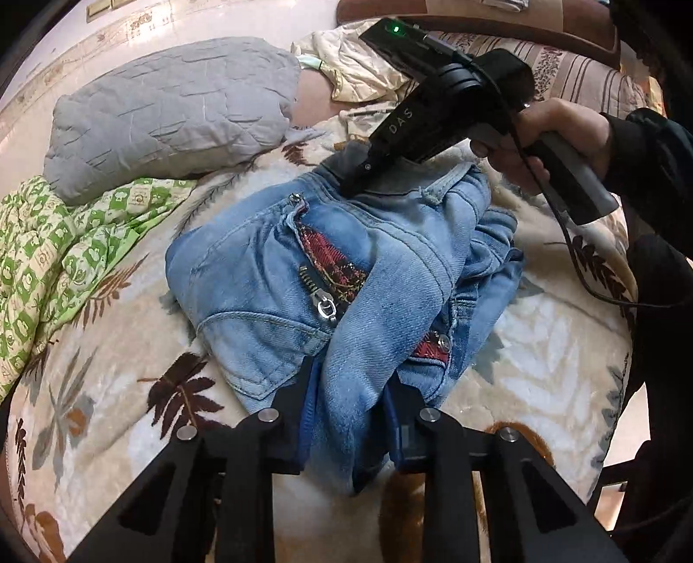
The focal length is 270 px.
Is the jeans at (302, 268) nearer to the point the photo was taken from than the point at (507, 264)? yes
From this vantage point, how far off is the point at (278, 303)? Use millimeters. 119
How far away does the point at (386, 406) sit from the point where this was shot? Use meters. 0.083
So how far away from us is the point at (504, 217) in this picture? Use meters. 0.157
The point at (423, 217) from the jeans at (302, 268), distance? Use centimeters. 6.5
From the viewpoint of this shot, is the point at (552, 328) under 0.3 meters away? yes
